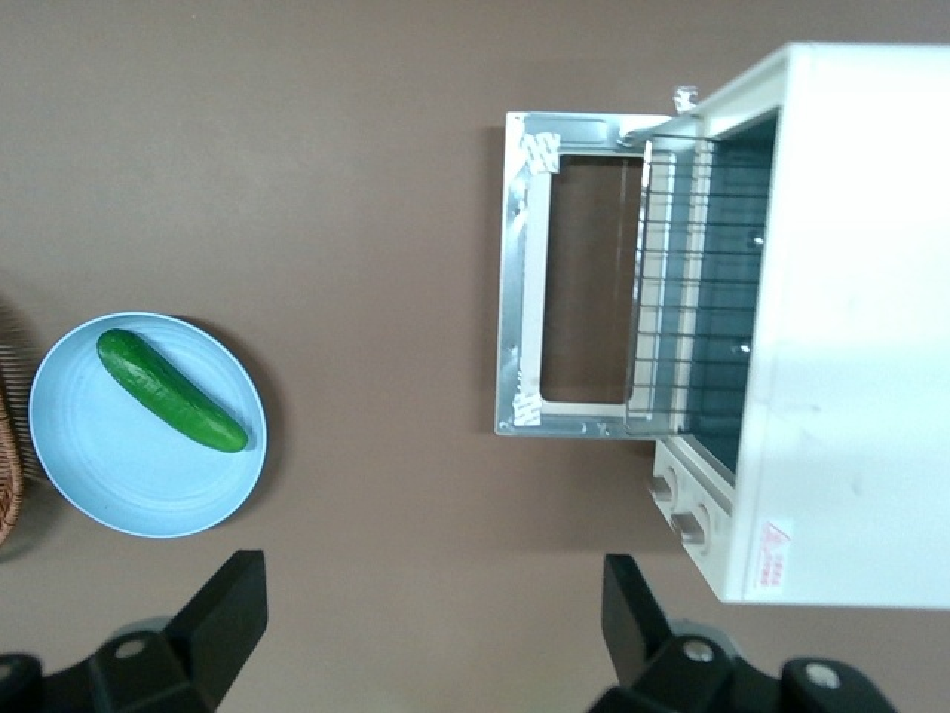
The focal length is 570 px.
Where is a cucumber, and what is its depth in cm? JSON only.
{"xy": [171, 391], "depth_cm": 53.0}
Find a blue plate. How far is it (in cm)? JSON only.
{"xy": [89, 462], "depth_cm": 57.6}
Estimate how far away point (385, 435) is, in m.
0.584
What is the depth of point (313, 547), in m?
0.605
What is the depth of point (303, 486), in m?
0.592
